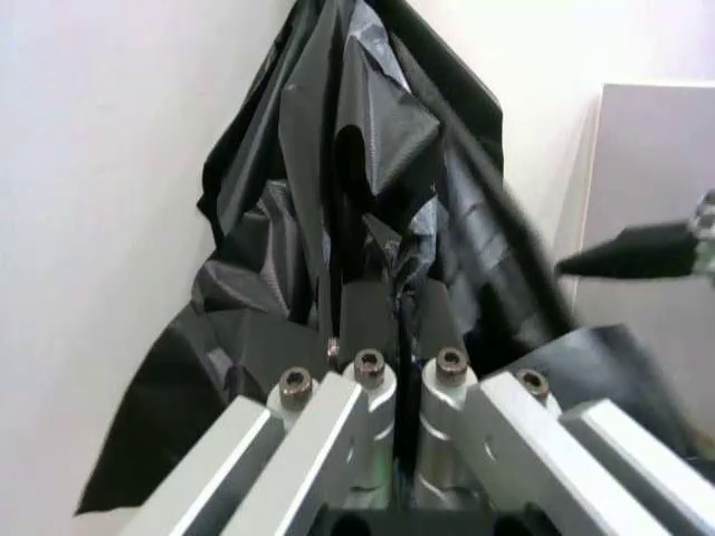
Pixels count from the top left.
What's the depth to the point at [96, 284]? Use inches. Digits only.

10.5

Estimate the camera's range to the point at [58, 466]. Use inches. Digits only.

11.1

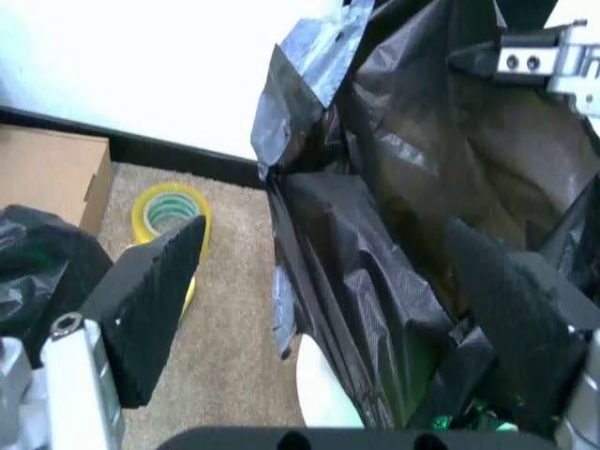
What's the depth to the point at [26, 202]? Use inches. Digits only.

16.6

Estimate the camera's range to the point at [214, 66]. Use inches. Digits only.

20.4

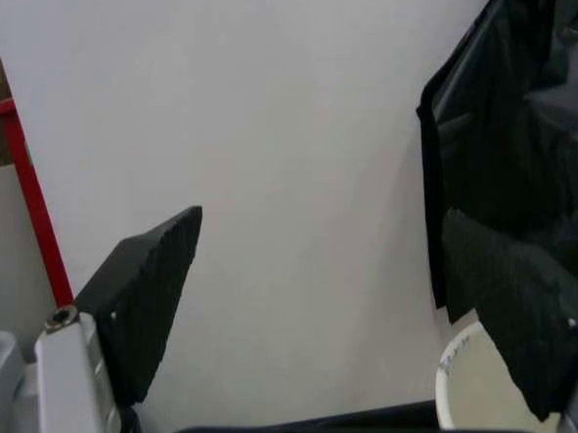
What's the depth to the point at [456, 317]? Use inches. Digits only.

19.6

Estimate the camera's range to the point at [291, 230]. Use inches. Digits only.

20.8

